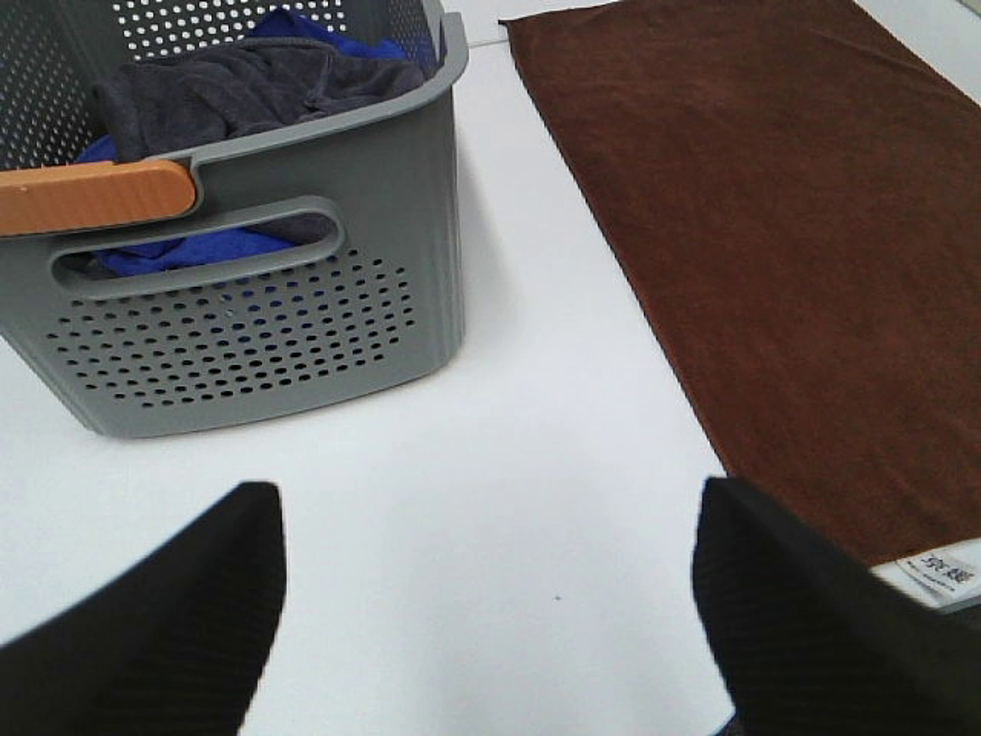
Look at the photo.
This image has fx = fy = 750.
Determine whether the orange handle at (91, 197) or the white label at (937, 574) is closer to the gripper's fingertip.
Answer:
the orange handle
